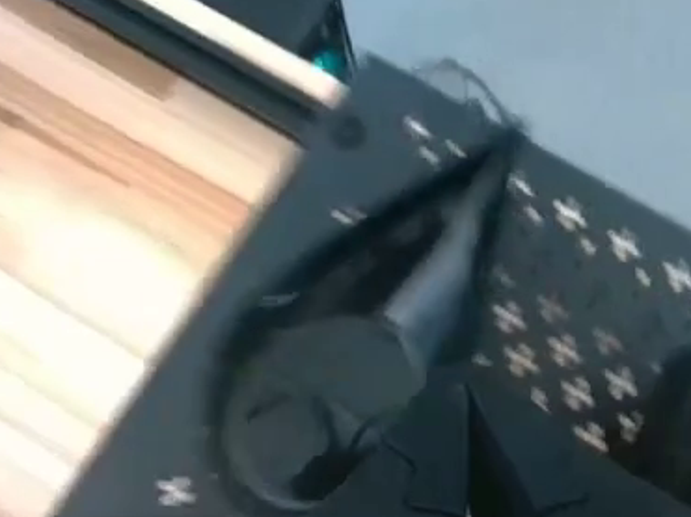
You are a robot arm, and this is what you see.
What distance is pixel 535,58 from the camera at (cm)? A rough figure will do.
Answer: 118 centimetres
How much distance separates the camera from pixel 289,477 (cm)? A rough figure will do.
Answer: 14 centimetres
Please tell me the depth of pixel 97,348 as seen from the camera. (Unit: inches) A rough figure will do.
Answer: 12 inches
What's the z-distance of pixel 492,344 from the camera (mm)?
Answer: 146 millimetres
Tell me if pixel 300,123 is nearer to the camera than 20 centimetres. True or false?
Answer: False
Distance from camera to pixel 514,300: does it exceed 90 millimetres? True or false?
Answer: True
